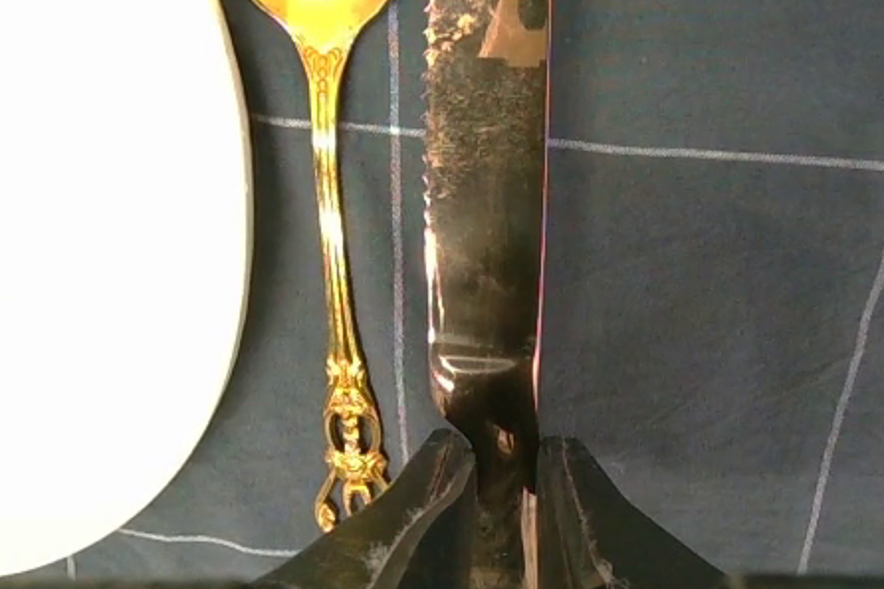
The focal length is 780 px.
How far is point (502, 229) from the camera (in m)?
0.129
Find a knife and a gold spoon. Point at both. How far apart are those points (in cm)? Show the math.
Knife: at (490, 121), depth ≈ 12.3 cm
Gold spoon: at (331, 181), depth ≈ 14.2 cm
Difference in the image plane ≈ 3.0 cm
Depth difference = 14.2 - 12.3 = 1.9 cm
Total distance = √(difference in the image plane² + depth difference²) = √(3.0² + 1.9²) = 3.6 cm
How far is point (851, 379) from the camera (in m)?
0.147
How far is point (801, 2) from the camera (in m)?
0.122
